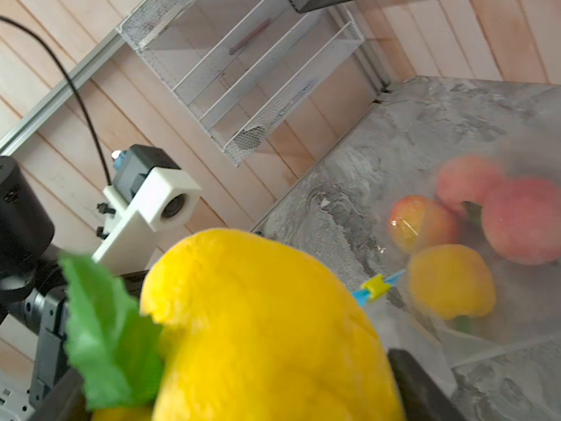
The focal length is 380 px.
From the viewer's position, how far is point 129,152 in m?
0.23

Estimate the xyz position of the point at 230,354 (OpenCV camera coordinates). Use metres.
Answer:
(-0.010, 0.025, 0.076)

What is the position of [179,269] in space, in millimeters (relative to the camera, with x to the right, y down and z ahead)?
(-24, 12, 88)

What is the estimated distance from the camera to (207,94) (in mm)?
712

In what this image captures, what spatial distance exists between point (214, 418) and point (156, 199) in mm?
159

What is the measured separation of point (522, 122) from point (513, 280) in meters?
0.22

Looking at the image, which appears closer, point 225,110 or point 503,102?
point 503,102

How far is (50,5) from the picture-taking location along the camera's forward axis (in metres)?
0.60

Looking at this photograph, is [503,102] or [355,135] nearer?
[503,102]

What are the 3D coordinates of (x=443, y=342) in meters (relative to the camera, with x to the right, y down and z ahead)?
(0.161, 0.121, 0.432)

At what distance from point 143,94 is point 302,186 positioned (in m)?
0.36

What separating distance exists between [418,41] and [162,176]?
0.62 metres

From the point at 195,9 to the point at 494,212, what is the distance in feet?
1.81

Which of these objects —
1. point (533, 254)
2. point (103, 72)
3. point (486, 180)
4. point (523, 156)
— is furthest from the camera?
point (103, 72)

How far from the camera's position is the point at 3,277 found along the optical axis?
9.37 inches

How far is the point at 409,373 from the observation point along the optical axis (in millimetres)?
94

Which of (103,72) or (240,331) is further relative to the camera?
(103,72)

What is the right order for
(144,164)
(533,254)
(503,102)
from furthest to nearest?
(503,102) → (533,254) → (144,164)

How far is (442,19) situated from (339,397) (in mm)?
655

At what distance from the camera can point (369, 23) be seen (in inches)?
29.61

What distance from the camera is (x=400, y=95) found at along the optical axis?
76.7 centimetres

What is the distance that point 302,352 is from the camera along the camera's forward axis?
80 mm

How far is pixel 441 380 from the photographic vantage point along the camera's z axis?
16.15 inches
